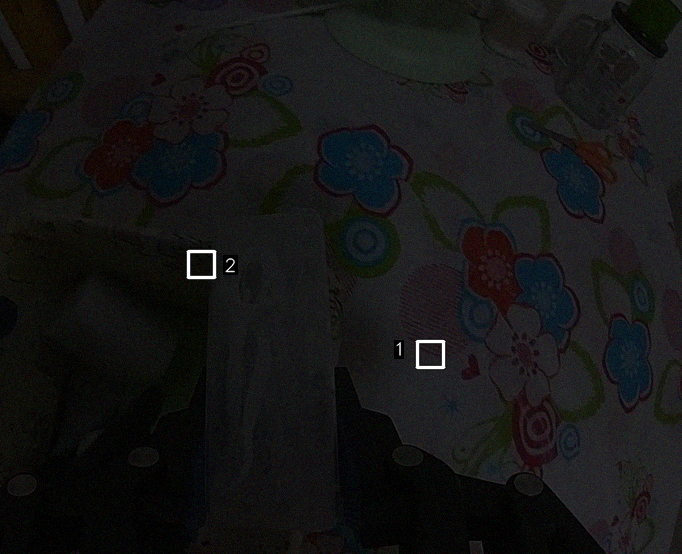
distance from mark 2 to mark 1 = 162 millimeters.
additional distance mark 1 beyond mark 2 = 97 millimeters.
